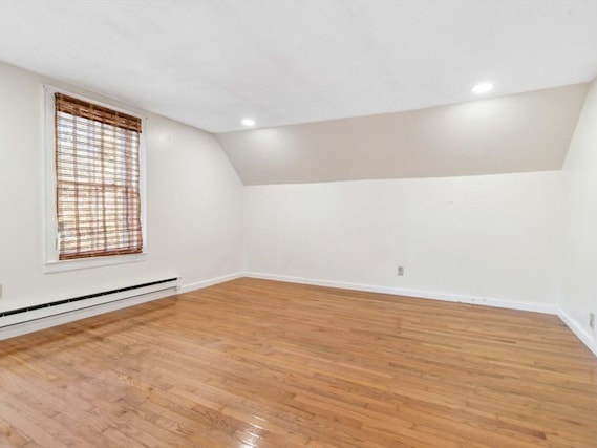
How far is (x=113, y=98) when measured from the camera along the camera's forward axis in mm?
3311

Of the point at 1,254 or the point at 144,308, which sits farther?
the point at 144,308

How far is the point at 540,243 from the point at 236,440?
156 inches

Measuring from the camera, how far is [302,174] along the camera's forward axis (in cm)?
499

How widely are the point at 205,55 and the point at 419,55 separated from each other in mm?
1628

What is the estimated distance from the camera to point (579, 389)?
2.05 metres

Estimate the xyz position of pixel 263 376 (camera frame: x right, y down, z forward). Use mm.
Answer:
(-240, 1038, 2113)

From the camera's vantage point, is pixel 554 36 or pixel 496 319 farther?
pixel 496 319

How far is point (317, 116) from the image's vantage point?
3.88 metres

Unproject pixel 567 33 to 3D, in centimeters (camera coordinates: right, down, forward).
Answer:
(175, -124, 210)

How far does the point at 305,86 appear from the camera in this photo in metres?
2.95

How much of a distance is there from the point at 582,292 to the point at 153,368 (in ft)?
12.2

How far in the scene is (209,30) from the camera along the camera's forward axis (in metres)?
2.05

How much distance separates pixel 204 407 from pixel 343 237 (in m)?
3.44

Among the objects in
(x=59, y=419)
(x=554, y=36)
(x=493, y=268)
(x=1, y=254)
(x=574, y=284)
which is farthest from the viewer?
(x=493, y=268)

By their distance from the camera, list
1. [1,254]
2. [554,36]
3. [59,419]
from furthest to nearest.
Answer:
[1,254] → [554,36] → [59,419]

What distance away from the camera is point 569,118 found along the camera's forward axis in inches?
127

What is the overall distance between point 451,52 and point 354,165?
223 centimetres

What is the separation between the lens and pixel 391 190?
14.8 ft

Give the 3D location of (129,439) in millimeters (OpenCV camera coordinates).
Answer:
(-814, 1034, 1460)

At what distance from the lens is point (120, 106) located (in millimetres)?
3417

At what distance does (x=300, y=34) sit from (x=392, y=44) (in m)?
0.67

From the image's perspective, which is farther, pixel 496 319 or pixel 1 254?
pixel 496 319
